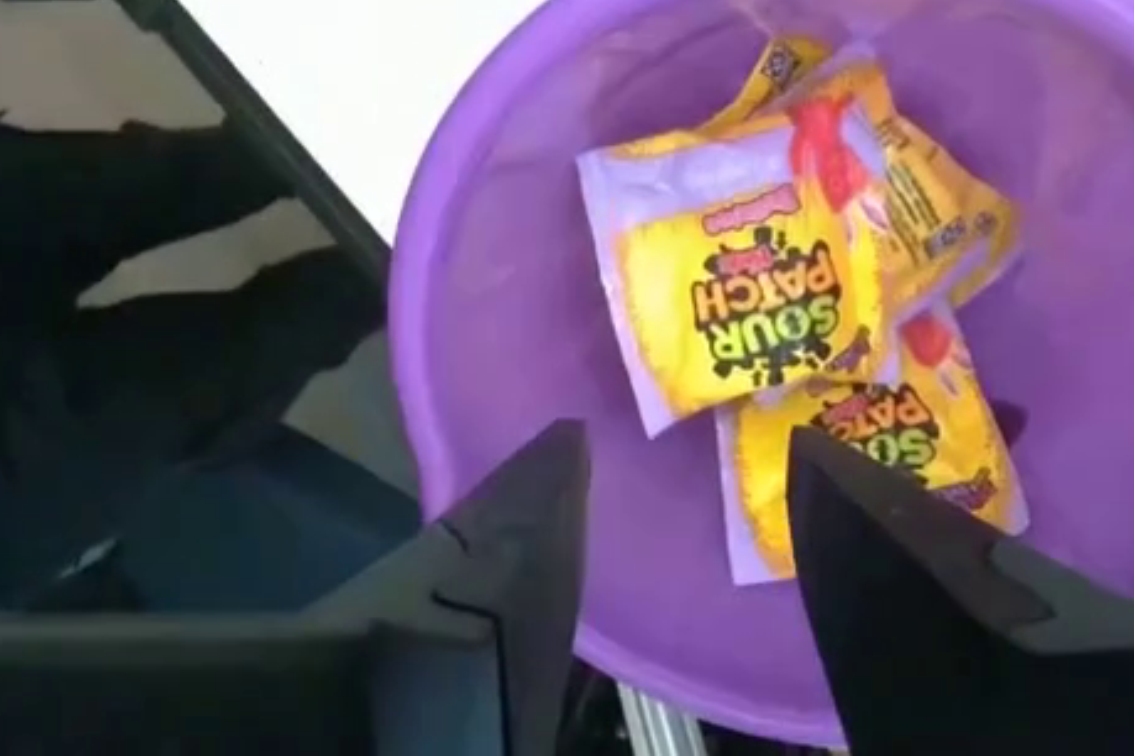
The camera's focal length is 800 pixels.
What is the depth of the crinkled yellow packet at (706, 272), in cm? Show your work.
True size ≈ 6.6 cm
Edges: (608, 296), (872, 233)
Size in pixels = √((872 - 608)² + (296 - 233)²) = 271 px
Distance = focal length · true size / size in pixels = 800 · 6.6 / 271 = 19.5 cm
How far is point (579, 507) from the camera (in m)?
0.09
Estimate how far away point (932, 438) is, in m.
0.20
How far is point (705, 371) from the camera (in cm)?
19.4
